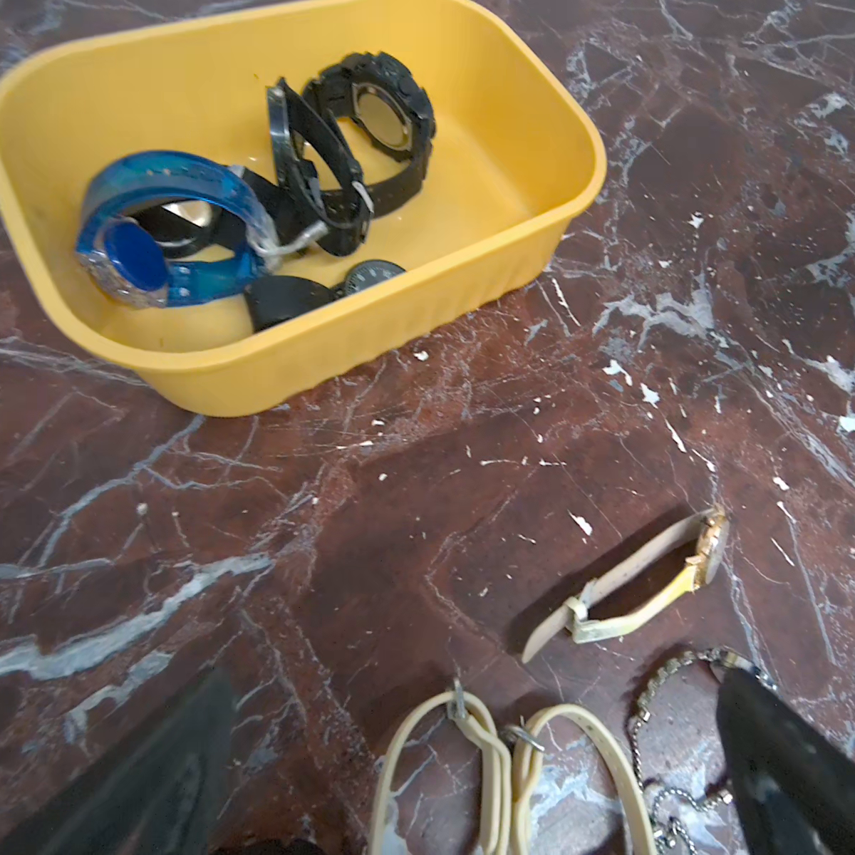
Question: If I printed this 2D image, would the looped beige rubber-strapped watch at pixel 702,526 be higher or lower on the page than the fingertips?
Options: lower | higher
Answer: higher

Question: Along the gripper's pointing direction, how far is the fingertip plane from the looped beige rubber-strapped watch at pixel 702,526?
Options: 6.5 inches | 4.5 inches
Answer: 4.5 inches

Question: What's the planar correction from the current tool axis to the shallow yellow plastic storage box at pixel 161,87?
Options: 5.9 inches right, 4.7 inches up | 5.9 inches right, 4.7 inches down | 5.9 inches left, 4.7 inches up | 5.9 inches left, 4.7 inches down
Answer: 5.9 inches left, 4.7 inches up

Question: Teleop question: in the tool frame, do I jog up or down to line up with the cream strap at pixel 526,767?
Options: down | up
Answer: down

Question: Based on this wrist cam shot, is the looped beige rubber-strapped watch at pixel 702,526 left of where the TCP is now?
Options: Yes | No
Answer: No

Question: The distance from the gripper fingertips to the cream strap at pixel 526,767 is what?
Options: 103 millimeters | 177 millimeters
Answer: 103 millimeters

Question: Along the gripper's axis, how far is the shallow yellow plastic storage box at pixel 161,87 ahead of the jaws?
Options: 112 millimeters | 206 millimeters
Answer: 206 millimeters

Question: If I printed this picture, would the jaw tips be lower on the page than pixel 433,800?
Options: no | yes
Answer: no

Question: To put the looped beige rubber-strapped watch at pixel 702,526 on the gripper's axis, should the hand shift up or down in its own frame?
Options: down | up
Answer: down

